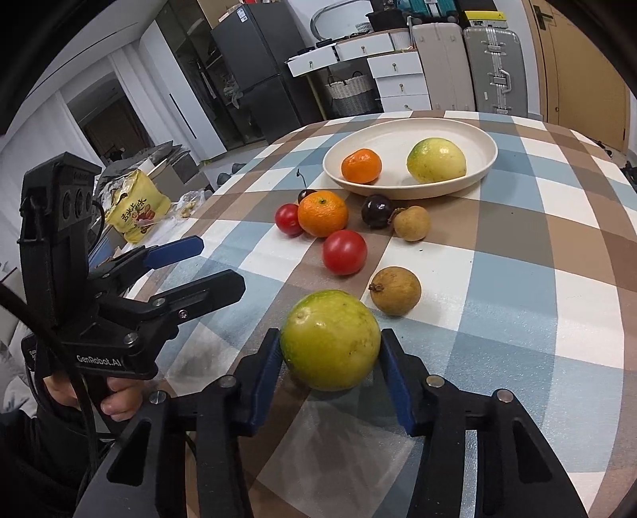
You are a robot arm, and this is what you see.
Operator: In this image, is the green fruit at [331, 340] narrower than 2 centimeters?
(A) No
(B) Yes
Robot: A
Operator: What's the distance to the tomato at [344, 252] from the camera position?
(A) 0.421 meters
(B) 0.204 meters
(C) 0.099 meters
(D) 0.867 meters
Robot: B
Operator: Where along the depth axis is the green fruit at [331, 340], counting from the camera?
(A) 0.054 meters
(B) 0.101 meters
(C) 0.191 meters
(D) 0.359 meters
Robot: B
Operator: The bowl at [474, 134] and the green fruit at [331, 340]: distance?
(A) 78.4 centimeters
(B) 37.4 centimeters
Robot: B
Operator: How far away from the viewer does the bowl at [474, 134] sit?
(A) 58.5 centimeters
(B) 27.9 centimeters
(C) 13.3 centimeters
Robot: B
